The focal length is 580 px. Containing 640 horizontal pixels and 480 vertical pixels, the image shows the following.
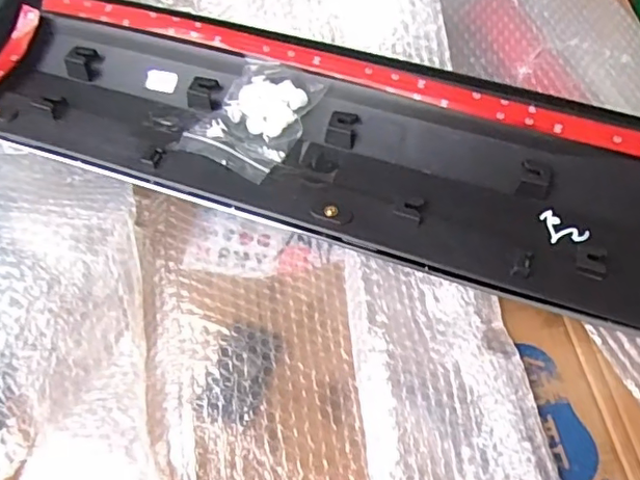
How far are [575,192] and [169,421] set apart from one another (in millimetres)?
334

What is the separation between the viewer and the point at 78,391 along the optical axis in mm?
385

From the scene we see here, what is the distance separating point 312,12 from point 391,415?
344 mm

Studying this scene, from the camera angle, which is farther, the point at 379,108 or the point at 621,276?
the point at 379,108

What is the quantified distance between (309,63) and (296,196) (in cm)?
11.3

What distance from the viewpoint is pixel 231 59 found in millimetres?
485

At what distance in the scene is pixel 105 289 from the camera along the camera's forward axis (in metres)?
0.41

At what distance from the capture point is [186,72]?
496 mm

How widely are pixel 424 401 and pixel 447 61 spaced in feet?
0.88

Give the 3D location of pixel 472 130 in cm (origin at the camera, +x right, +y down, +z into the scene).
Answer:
(11.8, -8.5, 45.0)

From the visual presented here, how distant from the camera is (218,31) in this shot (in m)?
0.48

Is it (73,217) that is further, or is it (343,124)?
(343,124)

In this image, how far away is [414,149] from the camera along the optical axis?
464 millimetres

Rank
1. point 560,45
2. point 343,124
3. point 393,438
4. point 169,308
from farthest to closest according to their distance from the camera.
point 560,45, point 343,124, point 169,308, point 393,438

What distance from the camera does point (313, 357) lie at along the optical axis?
16.13 inches

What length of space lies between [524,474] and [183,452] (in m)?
0.22

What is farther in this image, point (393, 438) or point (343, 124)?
point (343, 124)

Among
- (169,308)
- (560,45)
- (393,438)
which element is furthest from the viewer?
(560,45)

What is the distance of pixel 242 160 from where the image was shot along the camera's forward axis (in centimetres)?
45.1

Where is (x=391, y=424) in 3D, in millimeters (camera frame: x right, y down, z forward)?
(47, 122, 383)

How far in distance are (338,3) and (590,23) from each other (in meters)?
0.25

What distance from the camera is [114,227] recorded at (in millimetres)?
422

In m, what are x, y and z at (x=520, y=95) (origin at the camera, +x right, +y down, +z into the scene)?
(0.155, -0.112, 0.448)
